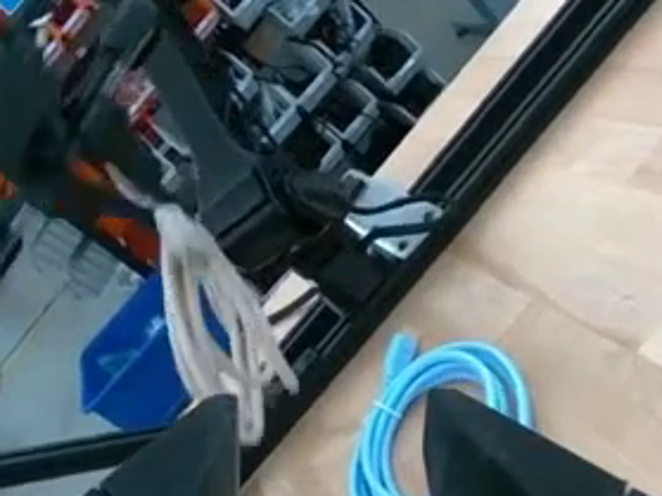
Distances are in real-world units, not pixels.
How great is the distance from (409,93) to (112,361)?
1.278 metres

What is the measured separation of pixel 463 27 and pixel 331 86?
2.881 ft

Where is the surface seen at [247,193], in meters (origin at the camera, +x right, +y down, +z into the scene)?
(-0.059, -0.038, 0.534)

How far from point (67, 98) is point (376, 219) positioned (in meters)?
0.297

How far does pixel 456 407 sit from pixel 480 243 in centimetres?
50.3

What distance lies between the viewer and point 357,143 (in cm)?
228.8

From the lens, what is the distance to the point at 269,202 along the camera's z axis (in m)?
0.530

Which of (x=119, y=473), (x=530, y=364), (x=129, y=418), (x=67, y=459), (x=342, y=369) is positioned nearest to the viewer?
(x=119, y=473)

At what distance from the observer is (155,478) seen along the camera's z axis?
0.073 metres

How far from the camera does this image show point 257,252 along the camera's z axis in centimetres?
54.8

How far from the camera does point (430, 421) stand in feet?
0.338

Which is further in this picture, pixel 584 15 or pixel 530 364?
pixel 584 15

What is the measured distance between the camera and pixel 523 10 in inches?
30.25

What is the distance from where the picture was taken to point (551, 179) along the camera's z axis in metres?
0.576

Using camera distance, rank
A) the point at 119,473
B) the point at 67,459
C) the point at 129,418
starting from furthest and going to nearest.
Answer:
the point at 129,418 → the point at 67,459 → the point at 119,473

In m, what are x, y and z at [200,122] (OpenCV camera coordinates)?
(-0.093, -0.088, 0.535)

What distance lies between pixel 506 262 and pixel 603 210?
0.241 feet

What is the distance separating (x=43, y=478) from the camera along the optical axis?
549mm

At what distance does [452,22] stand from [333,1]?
902mm

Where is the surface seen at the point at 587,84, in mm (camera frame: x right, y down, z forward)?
(196, -126, 621)

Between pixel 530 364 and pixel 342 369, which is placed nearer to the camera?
pixel 530 364

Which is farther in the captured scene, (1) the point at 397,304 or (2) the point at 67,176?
(1) the point at 397,304

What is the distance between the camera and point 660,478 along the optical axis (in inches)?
14.61
